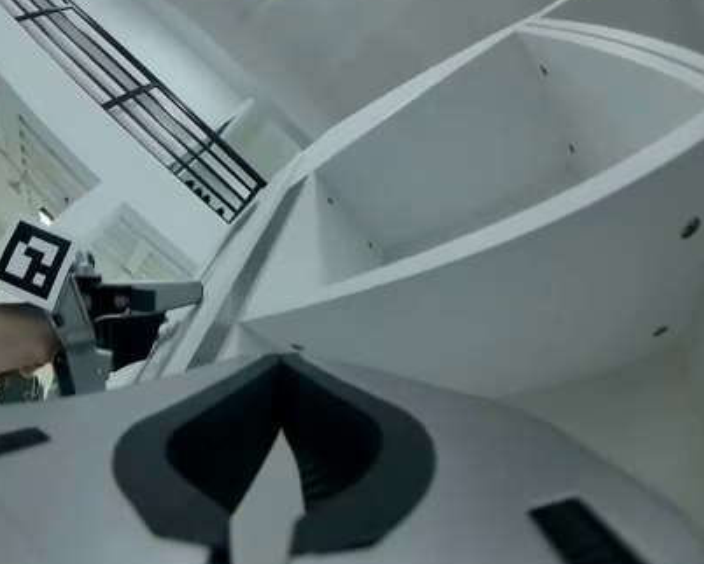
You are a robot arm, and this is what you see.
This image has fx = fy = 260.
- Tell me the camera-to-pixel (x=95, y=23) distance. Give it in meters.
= 1.021
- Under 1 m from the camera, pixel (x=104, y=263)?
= no
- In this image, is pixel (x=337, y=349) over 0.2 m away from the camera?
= yes
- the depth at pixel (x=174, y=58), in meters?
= 2.092
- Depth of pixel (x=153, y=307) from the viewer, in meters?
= 0.195
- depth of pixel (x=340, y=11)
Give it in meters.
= 2.715
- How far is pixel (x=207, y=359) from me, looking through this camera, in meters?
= 0.231
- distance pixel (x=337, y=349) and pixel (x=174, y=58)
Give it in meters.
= 4.038
